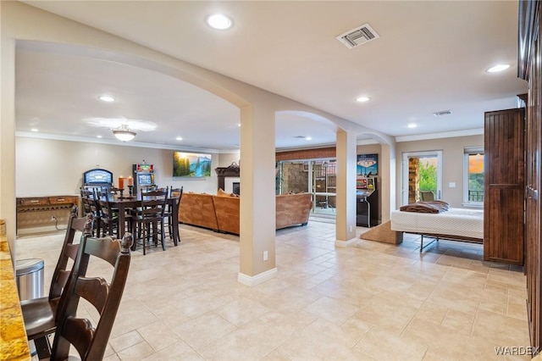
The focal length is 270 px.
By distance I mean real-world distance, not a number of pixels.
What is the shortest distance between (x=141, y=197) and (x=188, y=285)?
97.5 inches

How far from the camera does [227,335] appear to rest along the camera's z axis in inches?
88.0

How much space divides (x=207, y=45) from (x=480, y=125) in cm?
622

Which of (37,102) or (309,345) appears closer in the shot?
(309,345)

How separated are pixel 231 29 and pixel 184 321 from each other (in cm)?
254

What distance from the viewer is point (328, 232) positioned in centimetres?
641

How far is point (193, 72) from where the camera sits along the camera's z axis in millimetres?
2688

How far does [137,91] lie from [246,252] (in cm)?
264

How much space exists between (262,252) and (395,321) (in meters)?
1.61

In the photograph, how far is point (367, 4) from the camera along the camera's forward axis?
1768 millimetres

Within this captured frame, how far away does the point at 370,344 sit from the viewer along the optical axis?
6.92 ft

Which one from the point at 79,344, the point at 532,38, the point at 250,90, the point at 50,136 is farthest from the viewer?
the point at 50,136

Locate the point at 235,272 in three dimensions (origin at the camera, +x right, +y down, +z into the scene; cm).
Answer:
(-49, 128, 372)

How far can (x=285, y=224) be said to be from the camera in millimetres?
6676

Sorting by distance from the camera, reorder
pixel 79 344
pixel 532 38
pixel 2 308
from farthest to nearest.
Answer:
pixel 532 38 → pixel 79 344 → pixel 2 308

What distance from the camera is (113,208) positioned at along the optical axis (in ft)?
16.8

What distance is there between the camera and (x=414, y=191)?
24.7ft

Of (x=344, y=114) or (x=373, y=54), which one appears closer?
(x=373, y=54)

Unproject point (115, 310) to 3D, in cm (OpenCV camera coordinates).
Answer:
(-54, 45, 92)

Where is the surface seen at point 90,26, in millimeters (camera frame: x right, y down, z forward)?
(-1384, -1177, 2043)

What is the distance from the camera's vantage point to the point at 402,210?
4969 millimetres

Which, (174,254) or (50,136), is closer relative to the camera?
(174,254)

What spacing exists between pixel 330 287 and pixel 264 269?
0.84 meters
